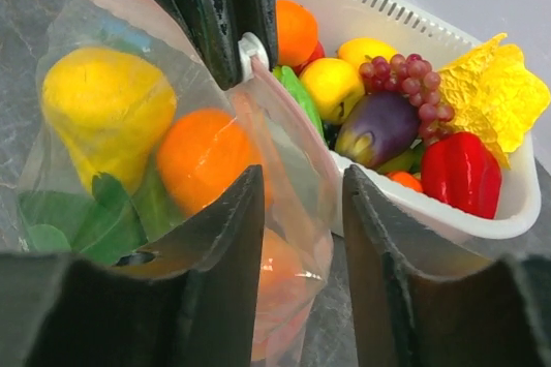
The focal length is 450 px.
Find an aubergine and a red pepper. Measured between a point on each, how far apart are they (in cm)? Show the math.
Aubergine: at (378, 130), depth ≈ 43.3 cm
Red pepper: at (462, 173), depth ≈ 41.5 cm
Gap across the image ≈ 8.5 cm
Depth gap = 43.3 − 41.5 = 1.8 cm
Total distance = √(gap across the image² + depth gap²) = √(8.5² + 1.8²) = 8.7 cm
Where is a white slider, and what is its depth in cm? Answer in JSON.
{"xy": [246, 54], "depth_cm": 14.5}
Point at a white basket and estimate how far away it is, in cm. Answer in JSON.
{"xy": [358, 1], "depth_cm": 55.1}
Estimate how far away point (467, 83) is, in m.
0.461
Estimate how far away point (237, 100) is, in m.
0.158
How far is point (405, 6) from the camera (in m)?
0.547
